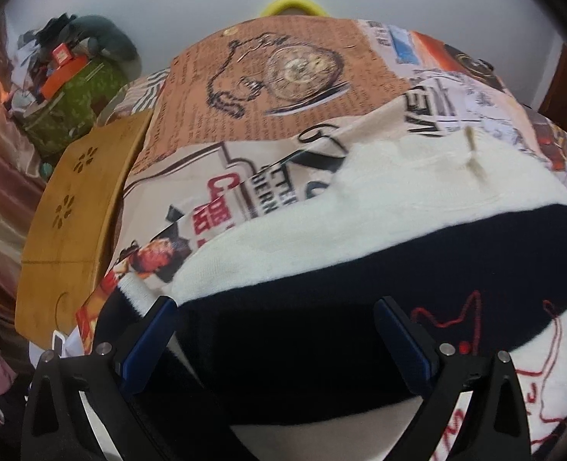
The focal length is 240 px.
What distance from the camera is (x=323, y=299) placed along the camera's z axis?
13.4 centimetres

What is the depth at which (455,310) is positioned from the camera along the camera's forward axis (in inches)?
4.44

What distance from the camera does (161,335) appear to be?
0.289 feet

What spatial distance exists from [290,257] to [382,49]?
0.450 metres

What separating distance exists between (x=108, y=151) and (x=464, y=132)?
576 mm

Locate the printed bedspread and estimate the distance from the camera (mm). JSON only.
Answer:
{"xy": [275, 111], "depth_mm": 304}

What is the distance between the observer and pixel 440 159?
15.9cm

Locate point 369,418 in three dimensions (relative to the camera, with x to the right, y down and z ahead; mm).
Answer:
(50, 106, 95)

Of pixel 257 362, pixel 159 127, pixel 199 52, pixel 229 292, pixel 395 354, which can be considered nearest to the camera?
pixel 395 354

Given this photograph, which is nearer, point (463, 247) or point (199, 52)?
point (463, 247)

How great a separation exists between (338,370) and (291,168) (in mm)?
160

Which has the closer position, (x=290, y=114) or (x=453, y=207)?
(x=453, y=207)

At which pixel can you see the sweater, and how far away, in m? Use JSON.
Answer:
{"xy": [351, 230], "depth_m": 0.154}

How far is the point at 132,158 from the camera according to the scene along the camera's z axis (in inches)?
13.72

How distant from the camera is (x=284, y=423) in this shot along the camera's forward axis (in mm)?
103

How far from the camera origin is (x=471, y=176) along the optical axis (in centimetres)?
13.8

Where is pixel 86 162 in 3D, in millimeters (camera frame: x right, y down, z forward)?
(-427, -150, 364)

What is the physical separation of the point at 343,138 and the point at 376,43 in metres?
0.348

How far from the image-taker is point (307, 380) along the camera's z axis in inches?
4.42
